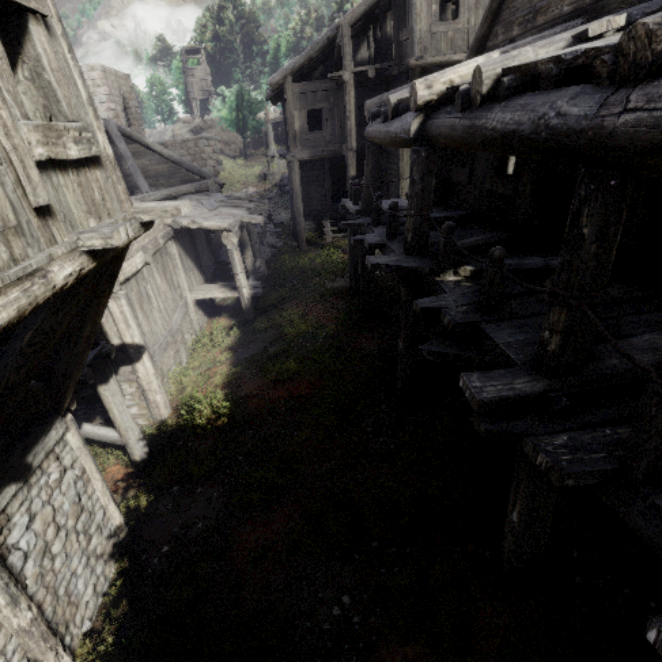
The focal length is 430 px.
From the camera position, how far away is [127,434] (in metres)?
9.59

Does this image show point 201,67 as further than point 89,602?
Yes

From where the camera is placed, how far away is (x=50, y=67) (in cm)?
426

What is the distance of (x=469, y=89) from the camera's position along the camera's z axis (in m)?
5.62

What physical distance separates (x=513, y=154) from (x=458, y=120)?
4.30 ft

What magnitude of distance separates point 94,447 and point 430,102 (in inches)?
431

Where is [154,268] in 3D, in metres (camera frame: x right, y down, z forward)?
(-5.51, -1.91, 13.50)

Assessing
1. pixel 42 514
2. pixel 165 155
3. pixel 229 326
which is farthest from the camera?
pixel 165 155

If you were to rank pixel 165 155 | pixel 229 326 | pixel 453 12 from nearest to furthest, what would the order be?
pixel 229 326 → pixel 165 155 → pixel 453 12

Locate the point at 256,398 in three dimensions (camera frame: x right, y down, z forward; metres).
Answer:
(-1.98, 1.81, 11.32)

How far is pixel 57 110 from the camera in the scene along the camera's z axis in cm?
438

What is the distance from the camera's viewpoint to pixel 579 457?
3.27 m

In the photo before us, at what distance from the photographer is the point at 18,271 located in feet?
10.2

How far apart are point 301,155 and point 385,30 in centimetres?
627

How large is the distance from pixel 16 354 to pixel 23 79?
2.64 m

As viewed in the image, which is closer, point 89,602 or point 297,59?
point 89,602

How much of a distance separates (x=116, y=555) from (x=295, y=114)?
19615 millimetres

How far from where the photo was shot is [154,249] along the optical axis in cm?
1351

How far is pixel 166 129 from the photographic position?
2528 inches

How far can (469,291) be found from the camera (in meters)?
6.14

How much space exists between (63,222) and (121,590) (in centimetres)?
626

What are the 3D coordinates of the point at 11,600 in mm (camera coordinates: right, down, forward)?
(-3872, 3264, 5001)

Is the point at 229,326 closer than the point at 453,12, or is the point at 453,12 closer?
the point at 229,326
